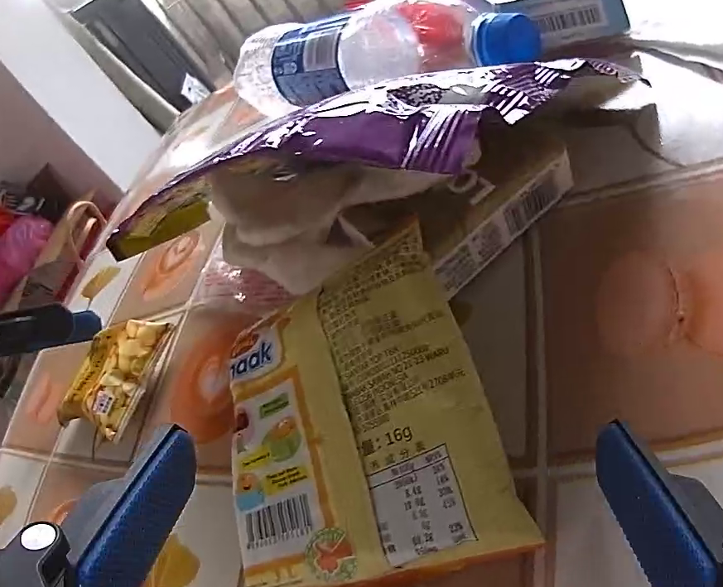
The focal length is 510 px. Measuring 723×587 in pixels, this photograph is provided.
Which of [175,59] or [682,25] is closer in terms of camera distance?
[682,25]

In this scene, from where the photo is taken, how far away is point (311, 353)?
0.558 ft

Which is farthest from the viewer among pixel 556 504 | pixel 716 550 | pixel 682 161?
pixel 682 161

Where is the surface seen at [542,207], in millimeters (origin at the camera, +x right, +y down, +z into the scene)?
(67, -32, 179)

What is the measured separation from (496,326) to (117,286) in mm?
308

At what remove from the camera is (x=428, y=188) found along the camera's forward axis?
0.574ft

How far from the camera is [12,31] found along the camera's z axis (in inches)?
43.58

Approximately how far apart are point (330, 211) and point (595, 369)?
0.328 feet

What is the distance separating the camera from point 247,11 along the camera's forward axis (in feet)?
7.259

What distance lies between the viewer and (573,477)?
0.124 meters

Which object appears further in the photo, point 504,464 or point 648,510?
point 504,464

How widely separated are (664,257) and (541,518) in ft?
0.301

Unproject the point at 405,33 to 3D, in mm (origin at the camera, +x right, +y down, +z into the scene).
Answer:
(18, -118, 210)

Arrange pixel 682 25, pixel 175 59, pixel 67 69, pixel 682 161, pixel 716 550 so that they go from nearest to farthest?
pixel 716 550
pixel 682 161
pixel 682 25
pixel 67 69
pixel 175 59

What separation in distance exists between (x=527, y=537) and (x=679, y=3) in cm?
28.9

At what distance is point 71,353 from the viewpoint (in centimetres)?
33.9

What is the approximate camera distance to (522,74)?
0.154 metres

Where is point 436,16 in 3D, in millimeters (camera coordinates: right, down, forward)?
(33, -127, 207)

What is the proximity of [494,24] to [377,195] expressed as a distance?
9.6 cm

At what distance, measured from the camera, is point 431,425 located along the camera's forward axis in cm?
13.9

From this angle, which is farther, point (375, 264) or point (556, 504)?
point (375, 264)

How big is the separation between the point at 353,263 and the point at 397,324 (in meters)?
0.032

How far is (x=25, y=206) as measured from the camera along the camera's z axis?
4.356ft
